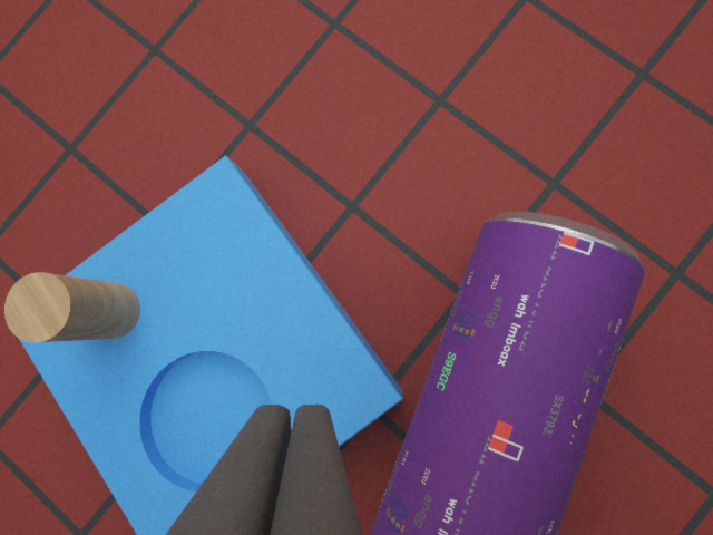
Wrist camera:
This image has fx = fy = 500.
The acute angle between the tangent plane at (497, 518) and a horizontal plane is 3°.
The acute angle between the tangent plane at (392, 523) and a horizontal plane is 59°.
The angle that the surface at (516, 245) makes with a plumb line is 51°.
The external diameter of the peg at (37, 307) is 0.8 inches.
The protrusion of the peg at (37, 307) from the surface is 1.5 inches.
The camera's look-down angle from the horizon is 82°.
